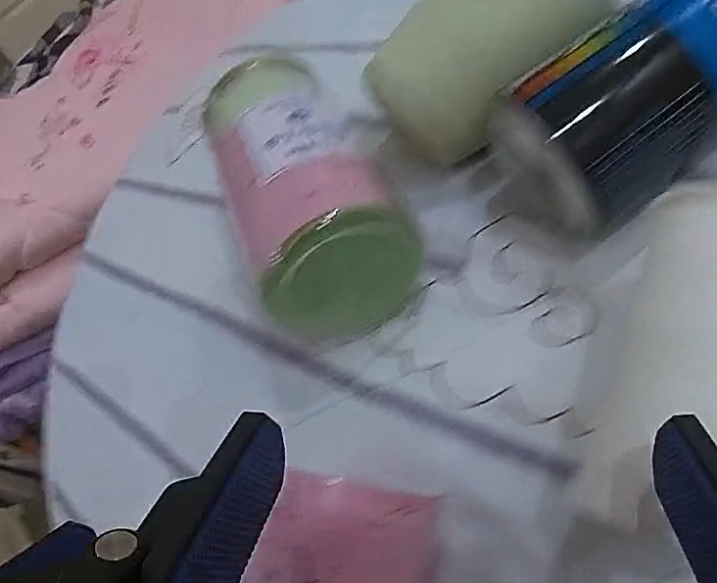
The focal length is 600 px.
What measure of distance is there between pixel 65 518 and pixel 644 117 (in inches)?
12.62

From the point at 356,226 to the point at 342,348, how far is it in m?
0.06

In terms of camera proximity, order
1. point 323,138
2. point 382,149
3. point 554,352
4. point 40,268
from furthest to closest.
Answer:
point 40,268, point 382,149, point 323,138, point 554,352

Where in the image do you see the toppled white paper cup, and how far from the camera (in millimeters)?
(712,342), 125 millimeters

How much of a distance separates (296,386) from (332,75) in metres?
0.20

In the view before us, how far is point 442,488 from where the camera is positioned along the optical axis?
19.6 centimetres

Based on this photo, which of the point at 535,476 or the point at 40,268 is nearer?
the point at 535,476

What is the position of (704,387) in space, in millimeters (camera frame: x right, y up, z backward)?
(81, -24, -124)

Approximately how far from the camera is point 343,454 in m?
0.22

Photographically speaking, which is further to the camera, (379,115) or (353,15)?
(353,15)

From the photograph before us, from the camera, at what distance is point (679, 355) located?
0.13 metres

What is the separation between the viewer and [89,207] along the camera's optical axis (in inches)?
32.11

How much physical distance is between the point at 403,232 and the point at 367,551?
112 millimetres

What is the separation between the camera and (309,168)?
8.61 inches

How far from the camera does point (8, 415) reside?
1.07m

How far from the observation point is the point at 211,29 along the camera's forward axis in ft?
3.10

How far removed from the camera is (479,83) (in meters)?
0.23

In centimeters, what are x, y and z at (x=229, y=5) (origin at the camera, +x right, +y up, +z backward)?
(-24.8, 50.4, -98.4)
